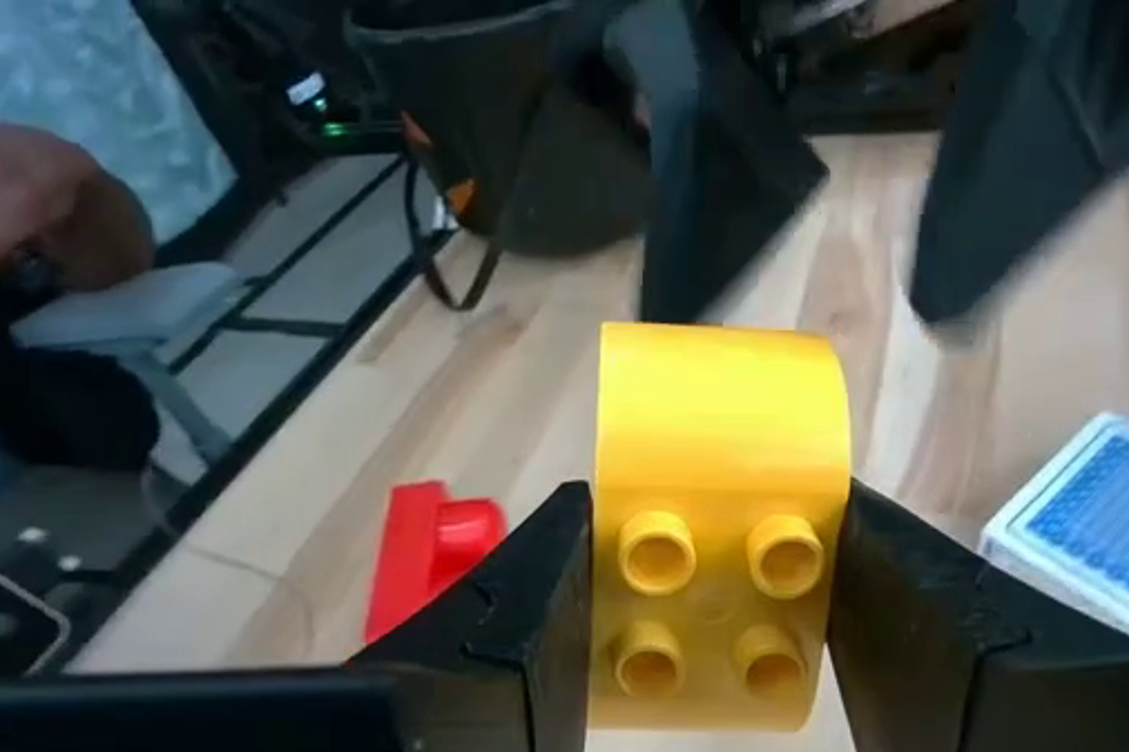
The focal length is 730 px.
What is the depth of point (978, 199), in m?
0.092
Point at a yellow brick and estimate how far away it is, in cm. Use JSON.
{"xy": [724, 405], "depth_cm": 9.3}
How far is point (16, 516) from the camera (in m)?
0.687
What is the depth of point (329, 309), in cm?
215.6
